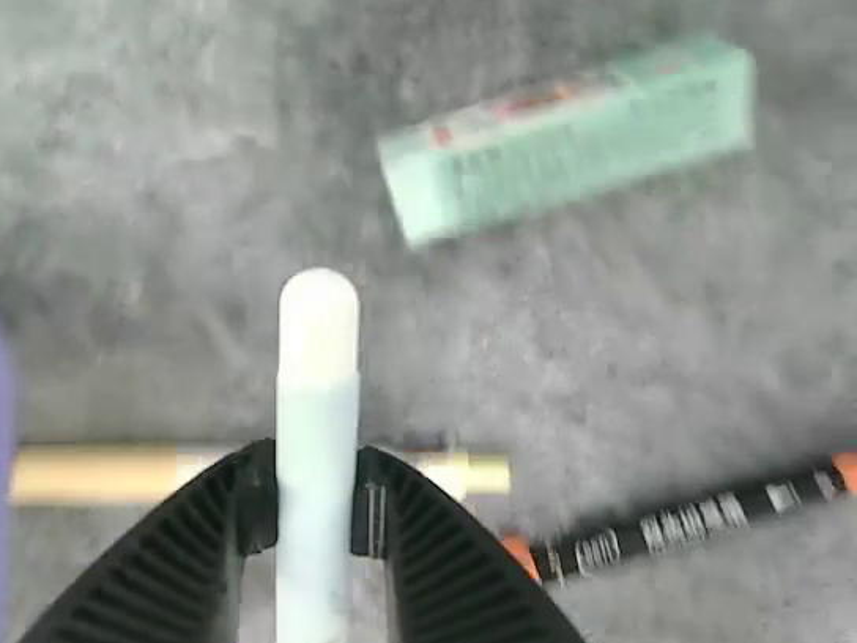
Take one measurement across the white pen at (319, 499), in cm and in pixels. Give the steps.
True span ≈ 1.2 cm
Edge pixels: (280, 498), (352, 500)
Apparent span = √((352 - 280)² + (500 - 498)²) = 72 px
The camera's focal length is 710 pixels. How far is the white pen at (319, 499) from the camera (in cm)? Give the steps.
Depth = focal length · true span / apparent span = 710 · 1.2 / 72 = 11.8 cm
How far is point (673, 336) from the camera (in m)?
0.159
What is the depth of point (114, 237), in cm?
14.5
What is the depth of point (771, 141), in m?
0.137
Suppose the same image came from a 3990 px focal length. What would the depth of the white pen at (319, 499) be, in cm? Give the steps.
Depth = focal length · true span / apparent span = 3990 · 1.2 / 72 = 66.5 cm
